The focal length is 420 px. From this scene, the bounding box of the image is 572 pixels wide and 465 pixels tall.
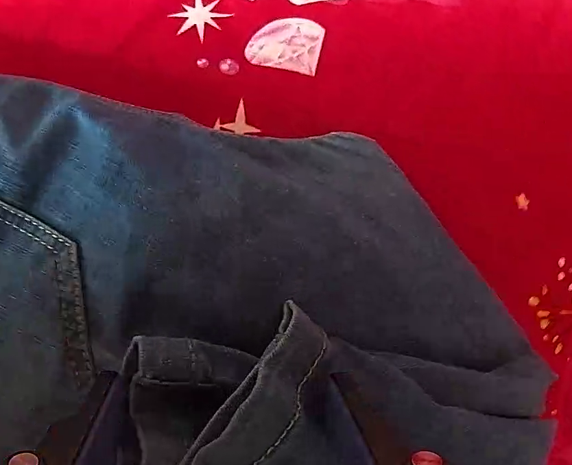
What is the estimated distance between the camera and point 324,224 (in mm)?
153

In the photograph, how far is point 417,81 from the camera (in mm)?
182

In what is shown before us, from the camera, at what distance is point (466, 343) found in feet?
0.494

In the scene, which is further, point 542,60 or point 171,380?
point 542,60

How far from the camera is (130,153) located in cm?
14.5

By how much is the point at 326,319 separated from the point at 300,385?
0.030m

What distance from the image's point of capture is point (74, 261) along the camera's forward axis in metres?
0.138

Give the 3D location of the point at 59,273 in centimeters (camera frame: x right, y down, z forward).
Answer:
(-8.2, 1.4, 13.7)

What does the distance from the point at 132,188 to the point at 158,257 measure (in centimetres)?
2.7

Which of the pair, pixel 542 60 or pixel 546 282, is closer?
pixel 546 282

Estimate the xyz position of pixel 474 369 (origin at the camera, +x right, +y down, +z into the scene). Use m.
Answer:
(0.077, 0.052, 0.150)

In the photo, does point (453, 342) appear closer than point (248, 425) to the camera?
No

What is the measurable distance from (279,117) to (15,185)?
0.108m

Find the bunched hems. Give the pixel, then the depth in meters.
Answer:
(232, 451), 0.110 meters

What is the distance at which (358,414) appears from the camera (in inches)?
3.66

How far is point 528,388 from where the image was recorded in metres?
0.147

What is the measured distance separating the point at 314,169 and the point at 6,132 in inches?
4.97

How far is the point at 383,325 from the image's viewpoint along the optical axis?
0.147m
